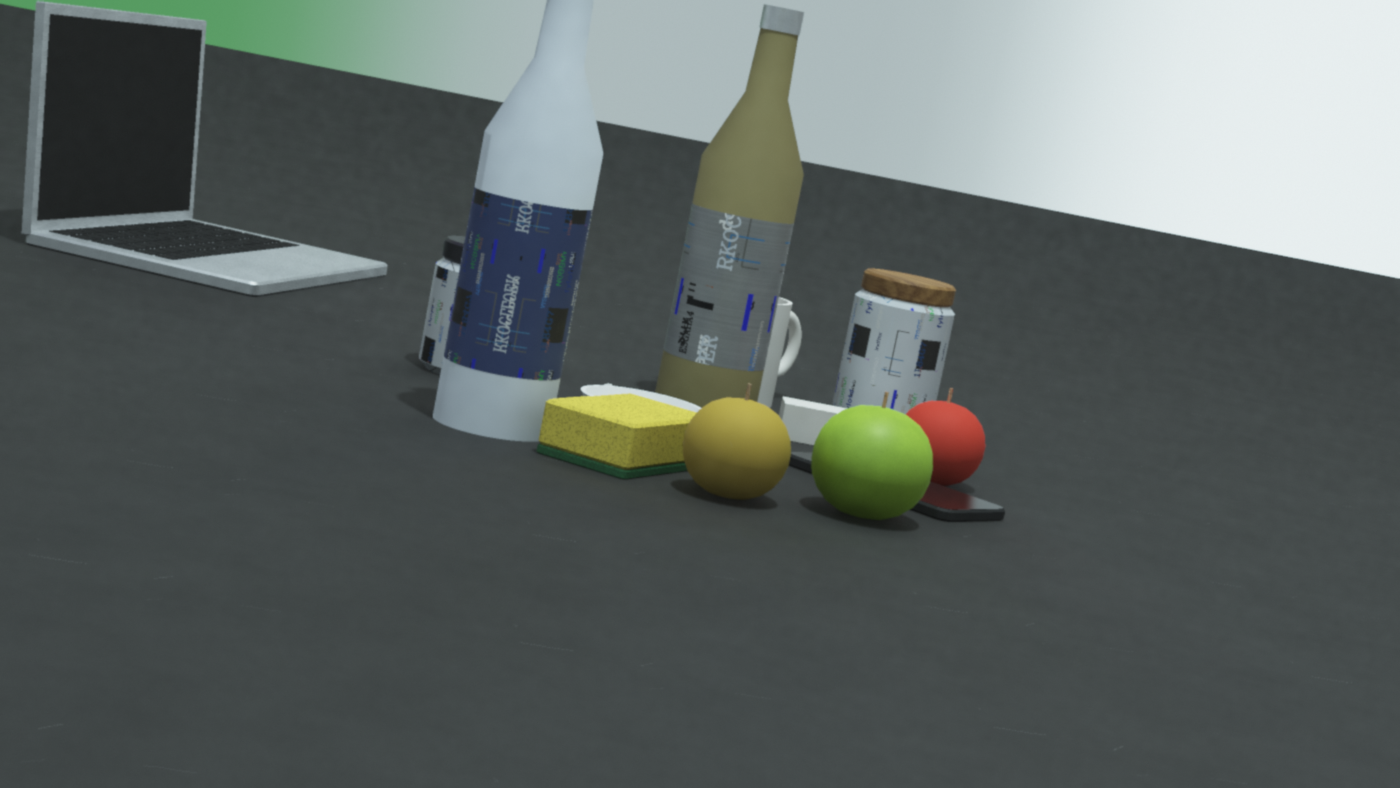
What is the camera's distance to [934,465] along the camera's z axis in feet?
5.21

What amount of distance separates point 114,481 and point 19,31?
397.3 centimetres

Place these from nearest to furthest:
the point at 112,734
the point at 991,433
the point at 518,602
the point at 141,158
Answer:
the point at 112,734 → the point at 518,602 → the point at 991,433 → the point at 141,158

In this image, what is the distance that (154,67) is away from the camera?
6.763ft

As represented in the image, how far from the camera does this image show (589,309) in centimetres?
219.2

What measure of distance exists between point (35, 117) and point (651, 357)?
1.757 feet

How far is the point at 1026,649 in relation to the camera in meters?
1.19

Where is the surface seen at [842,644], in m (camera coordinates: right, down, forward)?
(0.069, 0.120, 1.122)

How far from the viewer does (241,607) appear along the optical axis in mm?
982

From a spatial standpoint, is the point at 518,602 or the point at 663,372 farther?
the point at 663,372

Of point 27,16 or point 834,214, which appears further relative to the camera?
point 27,16

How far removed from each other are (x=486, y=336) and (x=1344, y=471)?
0.98m

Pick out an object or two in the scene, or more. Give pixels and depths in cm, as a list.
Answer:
- jar [895, 341]: 171.2 cm
- sponge [615, 434]: 141.5 cm

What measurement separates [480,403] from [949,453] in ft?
1.09

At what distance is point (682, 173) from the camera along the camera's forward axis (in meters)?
4.55

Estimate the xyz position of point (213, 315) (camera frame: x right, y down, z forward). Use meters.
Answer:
(-0.359, -0.058, 1.723)

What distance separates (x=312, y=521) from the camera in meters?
1.16

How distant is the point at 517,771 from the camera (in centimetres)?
84.4
